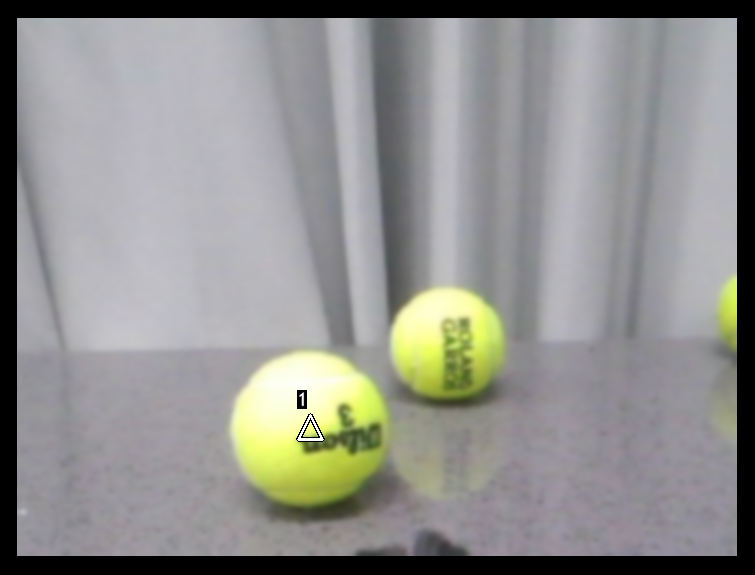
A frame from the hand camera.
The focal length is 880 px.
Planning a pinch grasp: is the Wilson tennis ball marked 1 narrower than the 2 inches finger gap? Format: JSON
{"estimate": false}
